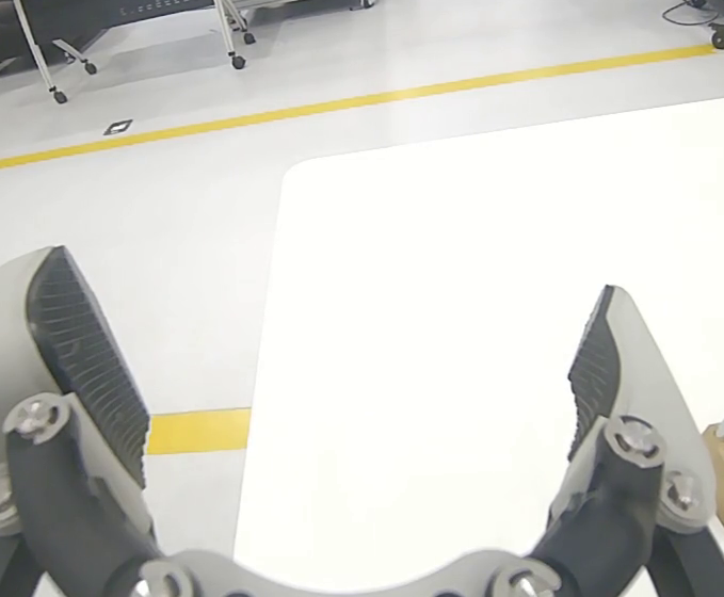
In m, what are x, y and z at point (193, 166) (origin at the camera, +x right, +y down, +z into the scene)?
(-0.651, -0.508, 1.930)

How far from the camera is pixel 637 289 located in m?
0.35

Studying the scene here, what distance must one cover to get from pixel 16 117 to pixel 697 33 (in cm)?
332.0

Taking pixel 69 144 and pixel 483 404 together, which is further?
pixel 69 144

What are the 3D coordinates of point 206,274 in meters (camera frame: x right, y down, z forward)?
(-0.461, -0.071, 1.503)

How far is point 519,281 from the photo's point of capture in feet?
1.21

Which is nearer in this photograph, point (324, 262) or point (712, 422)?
point (712, 422)

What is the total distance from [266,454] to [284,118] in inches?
77.04

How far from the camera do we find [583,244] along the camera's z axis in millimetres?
383

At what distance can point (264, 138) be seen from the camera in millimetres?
1982

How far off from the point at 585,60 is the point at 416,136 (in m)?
0.82

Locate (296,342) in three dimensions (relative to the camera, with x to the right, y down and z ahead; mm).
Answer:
(-46, 31, 366)

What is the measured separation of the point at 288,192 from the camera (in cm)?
48.3

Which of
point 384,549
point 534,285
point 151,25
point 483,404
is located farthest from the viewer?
point 151,25

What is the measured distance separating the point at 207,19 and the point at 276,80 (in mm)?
1354

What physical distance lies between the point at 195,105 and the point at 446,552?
245.5cm

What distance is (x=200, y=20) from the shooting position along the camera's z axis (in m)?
3.27

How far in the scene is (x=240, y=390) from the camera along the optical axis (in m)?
1.20

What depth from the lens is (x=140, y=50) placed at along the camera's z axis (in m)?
3.05

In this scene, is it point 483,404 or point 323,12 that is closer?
point 483,404

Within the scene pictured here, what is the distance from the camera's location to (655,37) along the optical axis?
6.634 feet

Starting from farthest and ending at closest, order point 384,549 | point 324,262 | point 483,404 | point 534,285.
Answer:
point 324,262
point 534,285
point 483,404
point 384,549

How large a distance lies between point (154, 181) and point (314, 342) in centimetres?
178.2
